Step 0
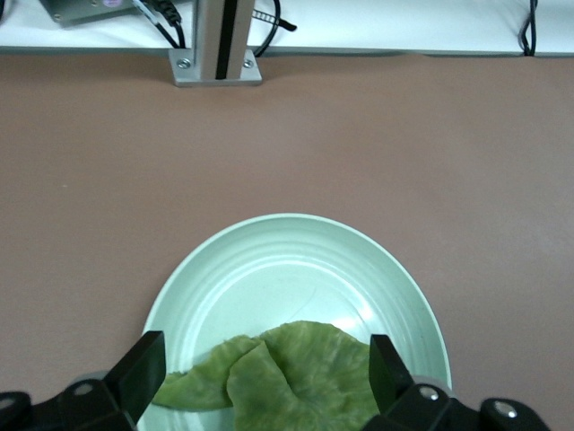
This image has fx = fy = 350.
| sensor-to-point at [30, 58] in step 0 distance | 28.3 cm |
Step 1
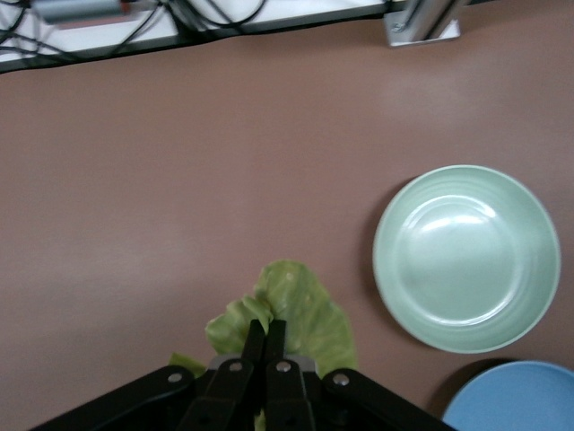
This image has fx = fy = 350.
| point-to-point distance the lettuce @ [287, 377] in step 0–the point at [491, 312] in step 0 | 19.0 cm |
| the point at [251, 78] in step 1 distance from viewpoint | 40.1 cm |
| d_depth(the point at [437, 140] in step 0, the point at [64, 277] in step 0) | 14.9 cm |
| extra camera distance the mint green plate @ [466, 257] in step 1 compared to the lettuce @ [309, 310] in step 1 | 22.1 cm |
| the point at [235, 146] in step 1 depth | 39.5 cm |
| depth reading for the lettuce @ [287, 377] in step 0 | 21.4 cm |
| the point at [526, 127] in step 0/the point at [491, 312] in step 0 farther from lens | the point at [526, 127] in step 0 |
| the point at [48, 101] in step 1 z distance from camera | 39.8 cm |
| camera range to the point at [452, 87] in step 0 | 41.8 cm |
